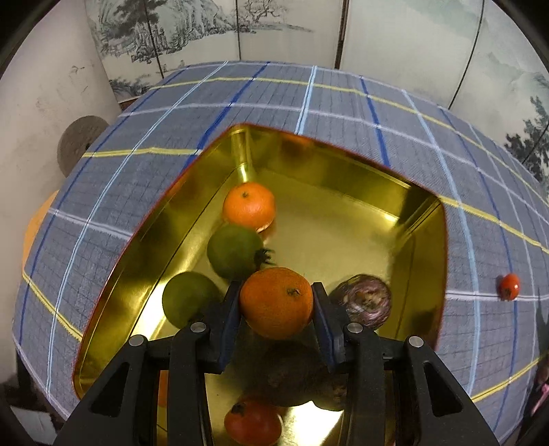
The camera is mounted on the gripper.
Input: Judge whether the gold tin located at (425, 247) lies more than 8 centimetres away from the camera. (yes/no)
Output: Yes
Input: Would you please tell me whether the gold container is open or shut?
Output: The gold container is open.
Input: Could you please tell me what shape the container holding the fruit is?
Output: The container is square with rounded corners.
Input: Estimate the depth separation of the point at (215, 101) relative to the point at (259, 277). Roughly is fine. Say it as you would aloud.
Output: Seventeen centimetres
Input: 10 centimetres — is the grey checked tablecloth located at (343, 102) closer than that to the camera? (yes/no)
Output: No
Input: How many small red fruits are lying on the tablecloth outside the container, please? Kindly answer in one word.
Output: One
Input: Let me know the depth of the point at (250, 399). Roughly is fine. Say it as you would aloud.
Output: Ten centimetres
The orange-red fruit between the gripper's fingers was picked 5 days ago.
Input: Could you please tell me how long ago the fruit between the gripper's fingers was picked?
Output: 5 days ago
